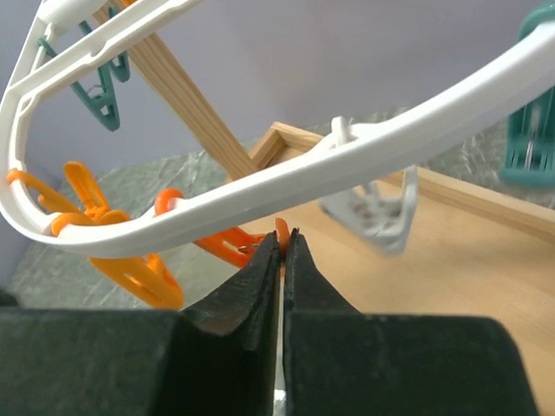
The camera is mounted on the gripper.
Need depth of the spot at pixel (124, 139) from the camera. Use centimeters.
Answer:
Roughly 87.3 cm.
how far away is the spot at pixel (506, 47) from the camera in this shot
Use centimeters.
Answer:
54.9 cm from the camera.
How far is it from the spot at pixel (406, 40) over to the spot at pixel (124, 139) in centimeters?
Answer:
Somewhere around 61.9 cm.
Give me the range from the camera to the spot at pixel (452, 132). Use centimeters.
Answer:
Estimated at 9.0 cm.
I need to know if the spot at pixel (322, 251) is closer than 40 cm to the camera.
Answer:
No.
